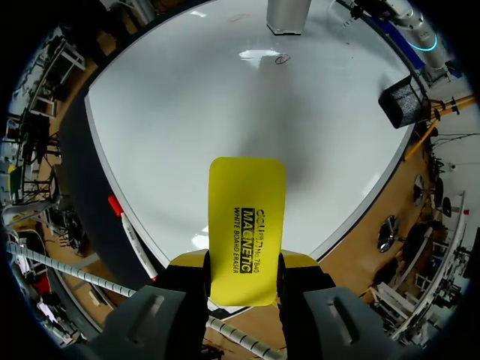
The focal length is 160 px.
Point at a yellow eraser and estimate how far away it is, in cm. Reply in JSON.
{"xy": [245, 185], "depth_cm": 9.2}
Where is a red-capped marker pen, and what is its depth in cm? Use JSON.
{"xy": [115, 205], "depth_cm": 19.4}
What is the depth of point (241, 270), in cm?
8.8
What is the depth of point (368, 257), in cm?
21.2
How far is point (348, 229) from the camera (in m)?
0.200
